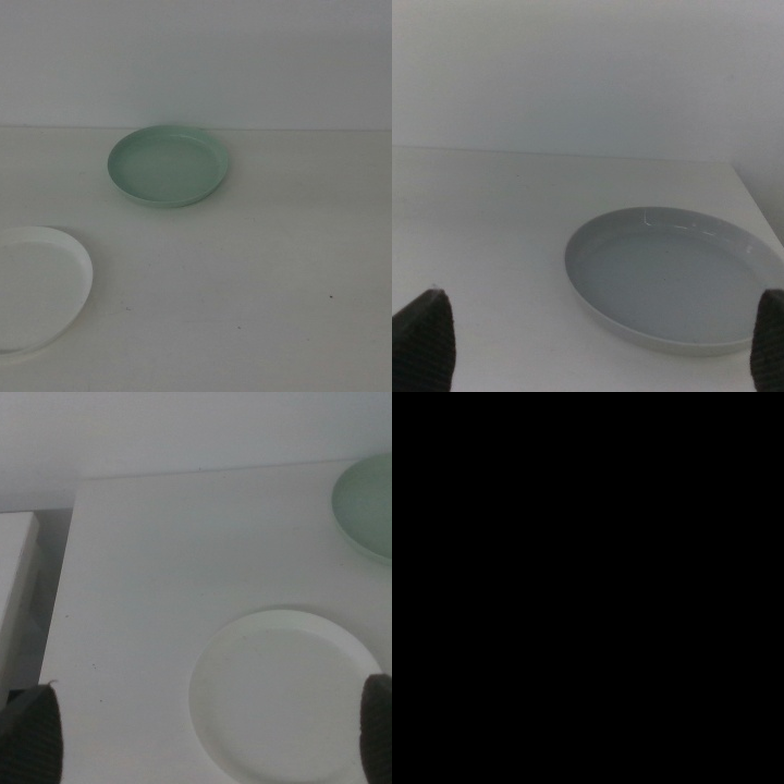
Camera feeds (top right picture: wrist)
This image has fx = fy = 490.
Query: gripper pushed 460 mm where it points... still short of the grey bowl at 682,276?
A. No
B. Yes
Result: A
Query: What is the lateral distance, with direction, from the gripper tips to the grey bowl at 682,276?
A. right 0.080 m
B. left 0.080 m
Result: A
